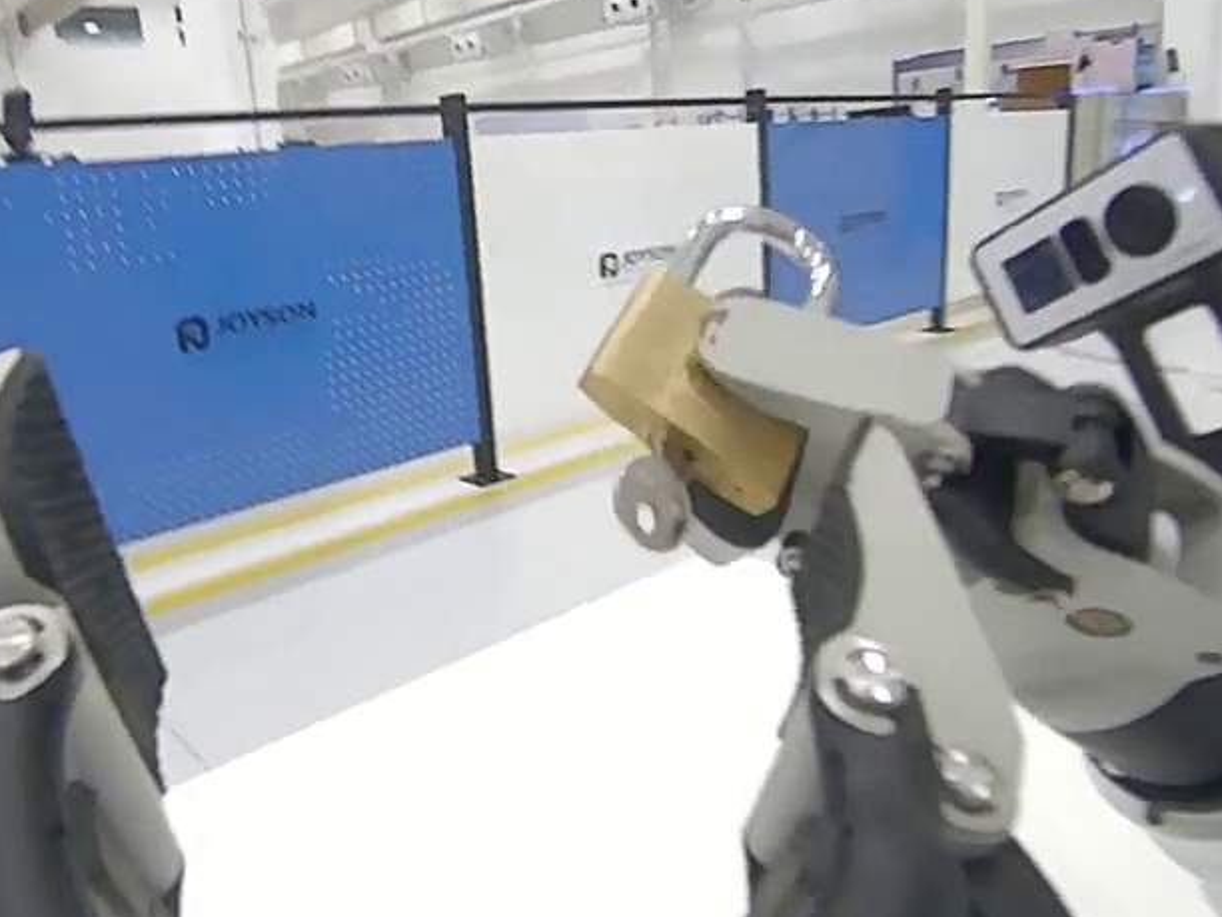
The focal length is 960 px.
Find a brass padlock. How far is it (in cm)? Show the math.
Position in the image: (647, 376)
Opposite edges: (617, 321), (793, 466)
Apparent size = √((793 − 617)² + (466 − 321)²) = 228 px
Physical size ≈ 4.5 cm
Depth = focal length × physical size ÷ apparent size = 960 × 4.5 ÷ 228 = 18.9 cm
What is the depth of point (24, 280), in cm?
205.3
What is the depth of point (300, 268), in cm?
246.3
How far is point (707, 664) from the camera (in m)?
0.705
